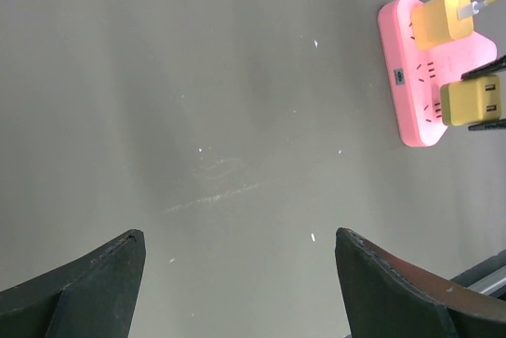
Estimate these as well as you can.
How far the fingers are from the yellow plug at (470,101)? about 11.3 in
How far must the arm move sideways so the gripper is aligned with the pink power strip? right by 7.0 in
In the direction the gripper is pointing, how far off is the pink power strip? about 9.5 in
